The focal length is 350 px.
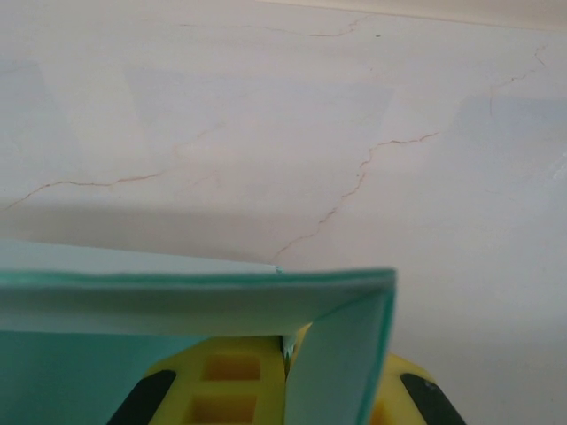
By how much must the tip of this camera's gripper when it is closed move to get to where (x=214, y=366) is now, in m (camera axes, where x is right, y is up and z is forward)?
(-0.015, 0.003, -0.025)

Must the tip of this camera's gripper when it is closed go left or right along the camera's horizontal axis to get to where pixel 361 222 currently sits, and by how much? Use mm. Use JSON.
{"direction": "right", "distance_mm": 52}

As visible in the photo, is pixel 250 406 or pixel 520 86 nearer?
pixel 250 406

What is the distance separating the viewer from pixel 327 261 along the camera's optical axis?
0.21 m

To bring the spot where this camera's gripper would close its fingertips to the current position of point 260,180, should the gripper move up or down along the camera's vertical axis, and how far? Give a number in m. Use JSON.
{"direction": "up", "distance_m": 0.056}

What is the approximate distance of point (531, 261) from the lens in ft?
0.75

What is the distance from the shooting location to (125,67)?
30.8cm

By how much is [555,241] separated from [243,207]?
0.718 feet

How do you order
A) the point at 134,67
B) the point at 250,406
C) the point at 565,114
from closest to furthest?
1. the point at 250,406
2. the point at 134,67
3. the point at 565,114

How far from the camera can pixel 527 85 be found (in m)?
0.36

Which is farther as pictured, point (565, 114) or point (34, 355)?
point (565, 114)

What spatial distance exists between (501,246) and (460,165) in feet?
0.25

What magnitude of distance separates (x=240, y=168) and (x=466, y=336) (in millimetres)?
177

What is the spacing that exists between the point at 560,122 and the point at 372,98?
7.19 inches

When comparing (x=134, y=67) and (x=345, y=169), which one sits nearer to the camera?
(x=345, y=169)

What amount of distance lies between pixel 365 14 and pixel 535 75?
0.20m

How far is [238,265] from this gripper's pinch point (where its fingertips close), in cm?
11.5

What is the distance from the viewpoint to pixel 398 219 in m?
0.24

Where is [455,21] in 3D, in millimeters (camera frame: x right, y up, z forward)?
(221, 243, 438)

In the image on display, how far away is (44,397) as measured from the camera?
0.15 m

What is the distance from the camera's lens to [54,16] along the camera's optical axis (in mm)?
345

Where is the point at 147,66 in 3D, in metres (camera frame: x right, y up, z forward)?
(-0.121, 0.131, 0.311)

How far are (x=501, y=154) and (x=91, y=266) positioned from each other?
0.32 meters

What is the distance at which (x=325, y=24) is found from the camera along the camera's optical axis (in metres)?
0.39

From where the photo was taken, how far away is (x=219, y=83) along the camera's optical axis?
12.09 inches

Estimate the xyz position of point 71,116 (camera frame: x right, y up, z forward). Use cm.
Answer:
(-16.1, 7.4, 26.5)

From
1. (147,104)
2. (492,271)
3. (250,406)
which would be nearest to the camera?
(250,406)
